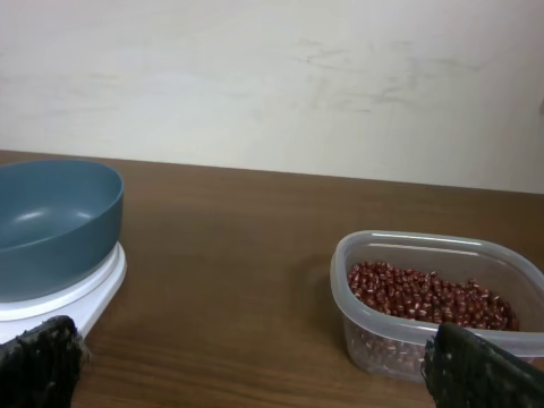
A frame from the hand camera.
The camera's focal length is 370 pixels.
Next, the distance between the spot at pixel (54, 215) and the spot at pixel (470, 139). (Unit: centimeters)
58.5
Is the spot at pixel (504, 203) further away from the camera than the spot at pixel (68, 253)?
Yep
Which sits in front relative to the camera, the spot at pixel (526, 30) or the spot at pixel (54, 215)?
spot at pixel (54, 215)
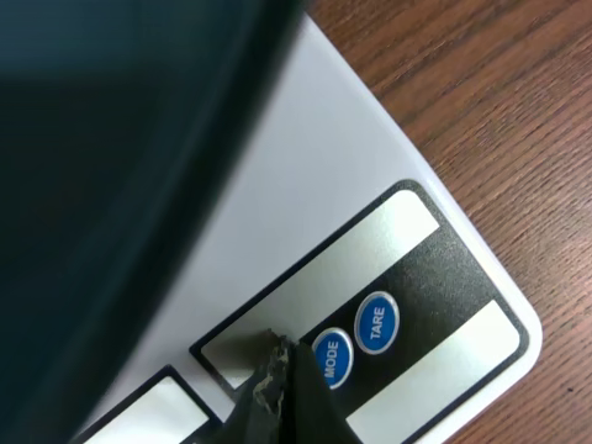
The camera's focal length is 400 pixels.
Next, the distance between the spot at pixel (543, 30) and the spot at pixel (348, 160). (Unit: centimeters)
7.9
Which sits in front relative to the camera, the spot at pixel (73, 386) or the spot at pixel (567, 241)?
spot at pixel (73, 386)
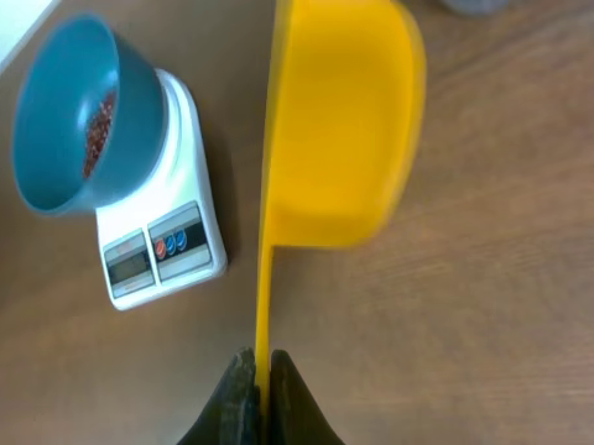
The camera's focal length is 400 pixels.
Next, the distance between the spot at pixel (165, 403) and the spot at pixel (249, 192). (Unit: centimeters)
21.0
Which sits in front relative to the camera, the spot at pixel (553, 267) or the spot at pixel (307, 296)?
spot at pixel (553, 267)
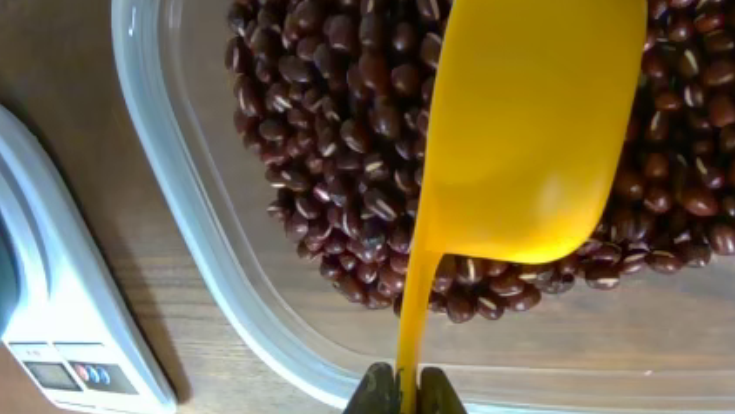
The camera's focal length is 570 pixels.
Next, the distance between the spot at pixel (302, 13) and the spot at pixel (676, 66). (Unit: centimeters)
7.7
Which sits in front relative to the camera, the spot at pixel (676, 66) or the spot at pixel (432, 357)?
spot at pixel (676, 66)
